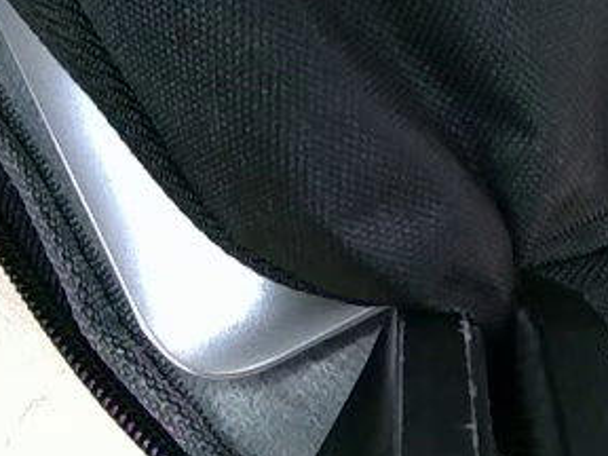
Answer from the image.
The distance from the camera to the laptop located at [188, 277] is 10 cm.
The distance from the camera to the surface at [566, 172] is 9 cm.
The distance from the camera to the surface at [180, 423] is 11 cm.
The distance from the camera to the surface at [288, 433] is 10 cm.
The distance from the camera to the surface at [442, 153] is 8 cm.
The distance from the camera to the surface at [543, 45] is 8 cm.
